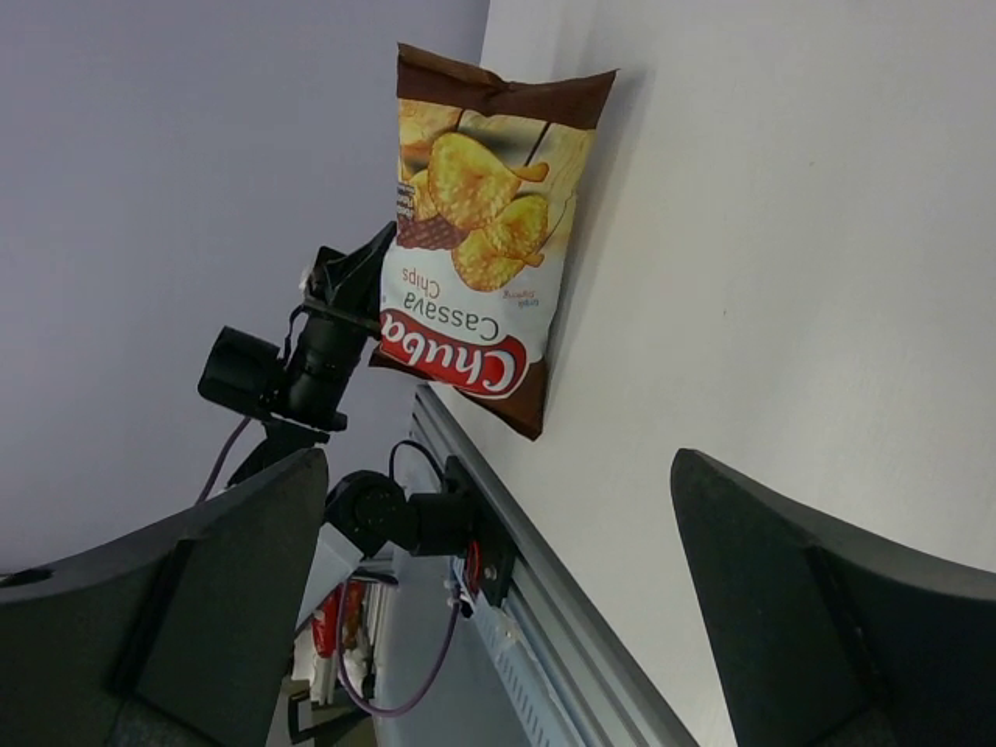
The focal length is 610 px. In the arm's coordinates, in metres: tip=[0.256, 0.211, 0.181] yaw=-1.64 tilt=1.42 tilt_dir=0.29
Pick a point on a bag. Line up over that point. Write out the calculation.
Bag: pixel (492, 154)
Where the gripper would land: (943, 488)
Offset right in the image ~ -0.188 m
Offset up in the image ~ 0.247 m
Image right, in the arm's axes = (cos(yaw), sin(yaw)) = (cos(-1.64), sin(-1.64)) = (-0.069, -0.998)
Image up, in the arm's axes = (-sin(yaw), cos(yaw)) = (0.998, -0.069)
Move = offset right * image right + offset up * image up = -0.188 * (-0.069, -0.998) + 0.247 * (0.998, -0.069) = (0.259, 0.171) m
Target = tip + move = (0.256, 0.211) + (0.259, 0.171) = (0.515, 0.382) m
Length of the move = sqrt(0.259**2 + 0.171**2) = 0.310 m
Lined up before moving (within 0.02 m)? 0.310 >= 0.02, so no
